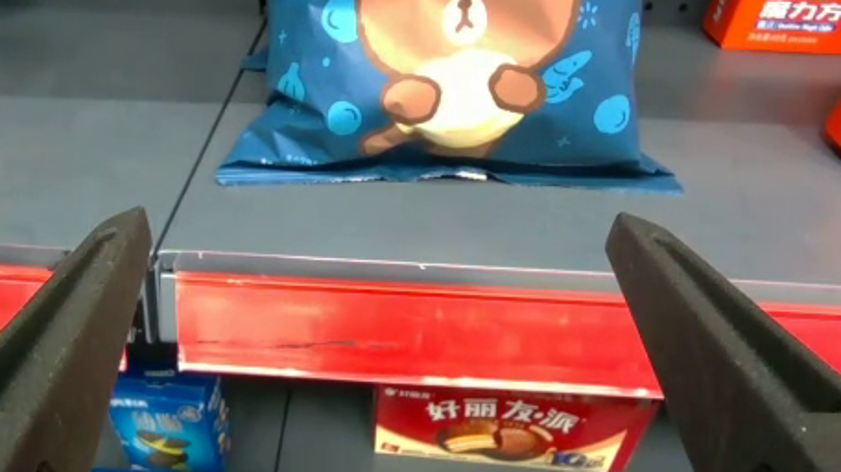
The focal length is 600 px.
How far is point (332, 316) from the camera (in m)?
0.235
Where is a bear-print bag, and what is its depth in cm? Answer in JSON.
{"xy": [456, 21], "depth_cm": 23.6}
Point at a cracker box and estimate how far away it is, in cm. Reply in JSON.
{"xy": [561, 432], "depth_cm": 56.6}
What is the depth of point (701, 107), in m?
0.351
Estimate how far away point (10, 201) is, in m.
0.277
